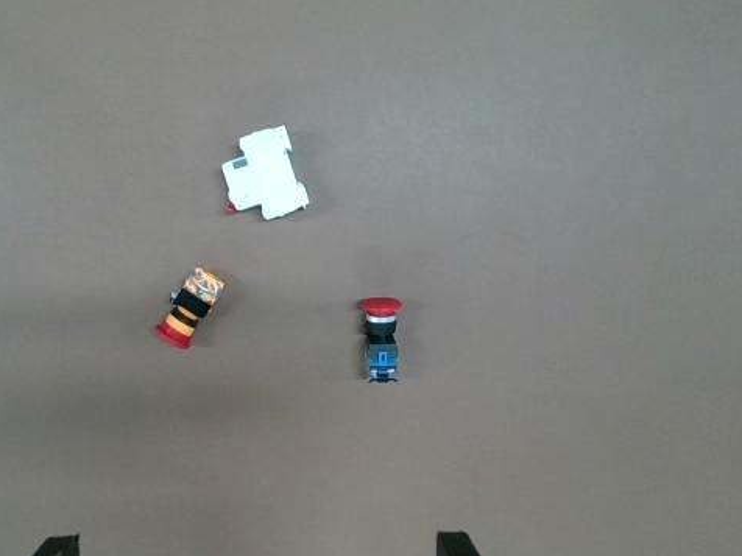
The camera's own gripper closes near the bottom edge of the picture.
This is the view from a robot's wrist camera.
Cam view up-or-down from the tool axis for the red cap seen at x=376, y=306: up
the red cap seen at x=376, y=306 offset from gripper (L/R) (meters; count right as positive): 0.09
camera-to-red cap seen at x=376, y=306 distance (meters): 0.57
